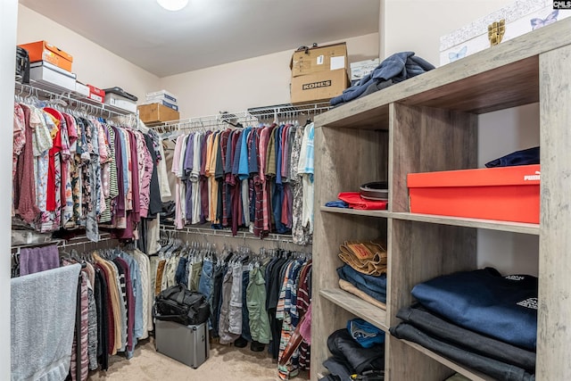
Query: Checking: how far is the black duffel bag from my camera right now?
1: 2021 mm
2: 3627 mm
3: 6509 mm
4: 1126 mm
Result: 1
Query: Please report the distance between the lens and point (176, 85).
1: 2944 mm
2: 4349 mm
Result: 1
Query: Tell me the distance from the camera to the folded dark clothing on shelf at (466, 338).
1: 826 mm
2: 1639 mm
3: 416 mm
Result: 1
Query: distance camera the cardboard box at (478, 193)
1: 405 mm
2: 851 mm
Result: 2
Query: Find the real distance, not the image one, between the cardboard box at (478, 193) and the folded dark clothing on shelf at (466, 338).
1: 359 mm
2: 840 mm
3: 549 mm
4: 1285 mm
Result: 1
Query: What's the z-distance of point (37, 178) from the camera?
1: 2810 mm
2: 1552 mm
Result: 2
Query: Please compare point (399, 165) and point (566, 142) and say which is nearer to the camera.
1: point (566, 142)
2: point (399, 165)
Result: 1
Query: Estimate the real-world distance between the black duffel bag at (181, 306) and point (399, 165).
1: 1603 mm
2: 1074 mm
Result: 1
